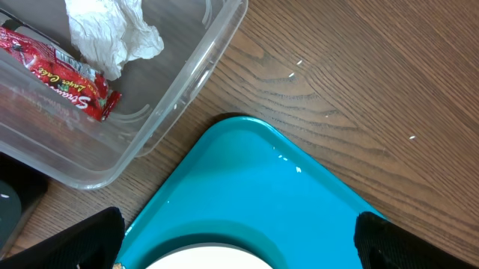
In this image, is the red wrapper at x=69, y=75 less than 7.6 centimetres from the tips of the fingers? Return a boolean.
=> False
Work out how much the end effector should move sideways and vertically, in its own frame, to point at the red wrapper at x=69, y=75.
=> 13.5 centimetres to the left, 3.1 centimetres up
